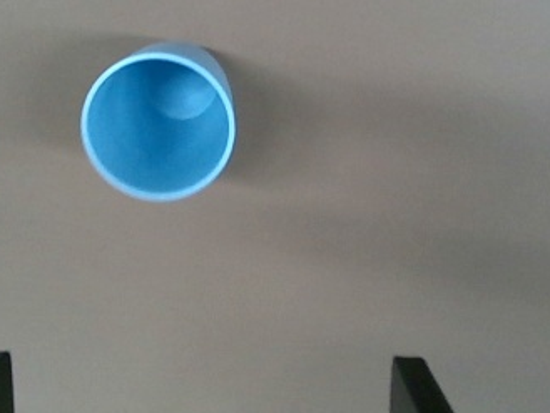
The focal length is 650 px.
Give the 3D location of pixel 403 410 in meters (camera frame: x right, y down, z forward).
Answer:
(0.027, 0.042, 0.141)

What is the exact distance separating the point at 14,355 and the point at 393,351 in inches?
11.48

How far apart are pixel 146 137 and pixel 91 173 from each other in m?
0.070

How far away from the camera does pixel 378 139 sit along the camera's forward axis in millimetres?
442

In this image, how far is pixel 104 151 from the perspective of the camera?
0.349m

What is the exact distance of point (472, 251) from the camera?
1.565ft

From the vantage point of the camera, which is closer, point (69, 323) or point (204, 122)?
point (204, 122)

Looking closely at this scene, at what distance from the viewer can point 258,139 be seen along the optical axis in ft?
1.444

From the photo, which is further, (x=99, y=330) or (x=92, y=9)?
(x=99, y=330)

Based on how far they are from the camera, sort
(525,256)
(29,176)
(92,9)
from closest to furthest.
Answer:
(92,9) < (29,176) < (525,256)

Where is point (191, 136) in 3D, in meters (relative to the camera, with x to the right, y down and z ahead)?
(-0.054, -0.046, 0.414)

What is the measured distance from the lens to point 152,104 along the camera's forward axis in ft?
1.396

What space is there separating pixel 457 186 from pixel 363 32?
5.04 inches

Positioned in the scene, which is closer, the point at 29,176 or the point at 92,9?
the point at 92,9

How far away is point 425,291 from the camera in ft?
1.607

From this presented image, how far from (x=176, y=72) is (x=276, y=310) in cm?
19.3

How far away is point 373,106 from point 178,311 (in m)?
0.210

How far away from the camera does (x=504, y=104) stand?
17.06 inches

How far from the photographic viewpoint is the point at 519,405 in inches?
20.94

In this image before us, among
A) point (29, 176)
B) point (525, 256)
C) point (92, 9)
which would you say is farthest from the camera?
point (525, 256)

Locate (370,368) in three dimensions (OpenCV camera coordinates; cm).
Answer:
(7.3, 12.3, 51.6)

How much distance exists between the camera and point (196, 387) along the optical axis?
520 mm

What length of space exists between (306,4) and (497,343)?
29.4 centimetres
